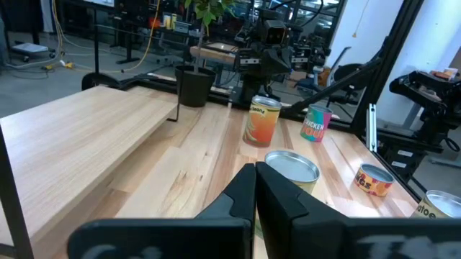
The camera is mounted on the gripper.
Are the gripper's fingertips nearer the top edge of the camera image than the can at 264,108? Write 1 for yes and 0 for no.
0

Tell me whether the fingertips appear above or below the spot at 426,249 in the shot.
above

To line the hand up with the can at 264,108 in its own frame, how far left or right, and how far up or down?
right by 2.2 in, down by 2.6 in

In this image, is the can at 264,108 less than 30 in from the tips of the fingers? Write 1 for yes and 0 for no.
1

